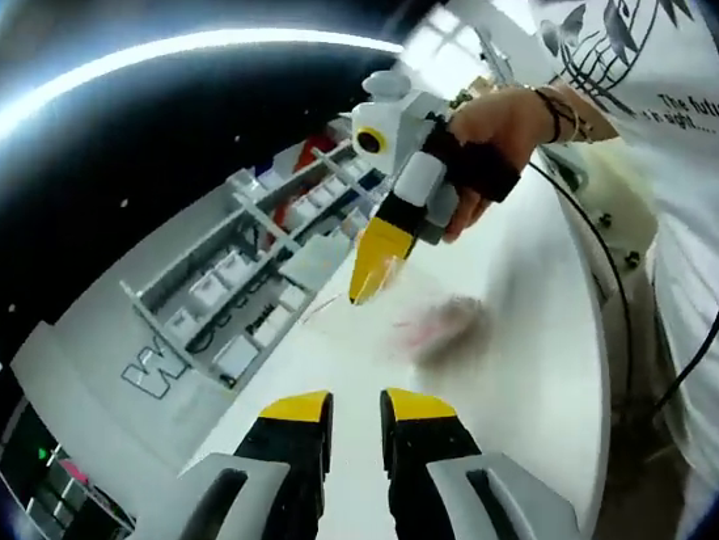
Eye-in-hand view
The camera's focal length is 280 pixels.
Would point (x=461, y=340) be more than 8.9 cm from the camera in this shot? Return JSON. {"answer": true}
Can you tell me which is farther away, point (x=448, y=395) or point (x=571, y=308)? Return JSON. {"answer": "point (x=448, y=395)"}
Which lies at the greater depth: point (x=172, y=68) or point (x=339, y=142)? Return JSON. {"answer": "point (x=339, y=142)"}
